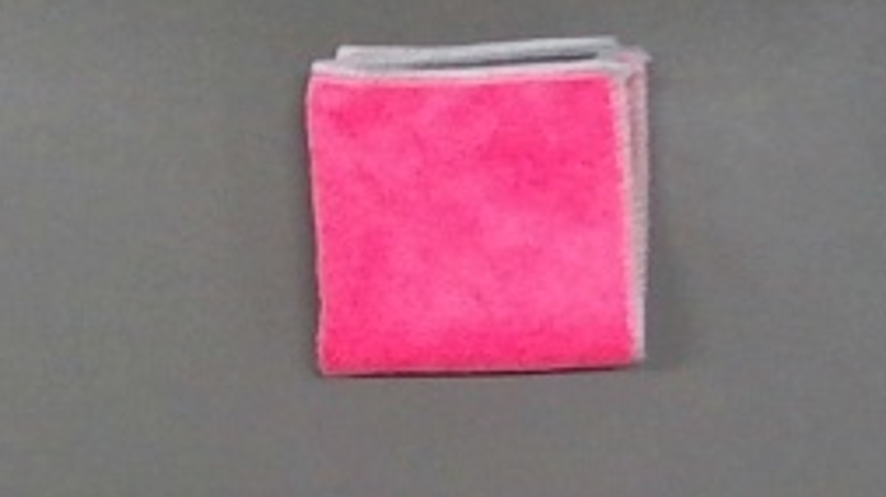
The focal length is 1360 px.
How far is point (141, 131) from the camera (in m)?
0.52
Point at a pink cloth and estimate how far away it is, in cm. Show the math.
Position in the image: (481, 169)
Endpoints: (316, 213), (642, 202)
Span in pixels = sqrt((642 - 316)^2 + (213 - 202)^2) = 326 px
Physical span: about 11.9 cm
Depth = focal length * physical span / span in pixels = 1360 * 11.9 / 326 = 49.6 cm
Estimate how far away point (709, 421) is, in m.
0.51
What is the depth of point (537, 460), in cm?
51.8
